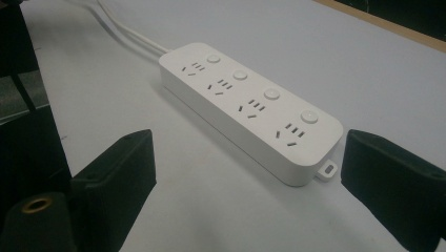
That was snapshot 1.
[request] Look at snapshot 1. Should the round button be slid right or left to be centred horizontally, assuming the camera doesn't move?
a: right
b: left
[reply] b
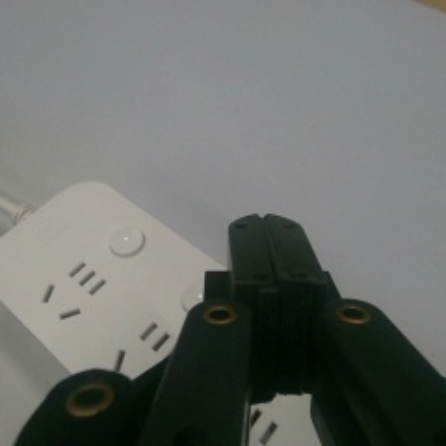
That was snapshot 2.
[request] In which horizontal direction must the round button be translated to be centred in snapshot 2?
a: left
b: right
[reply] b
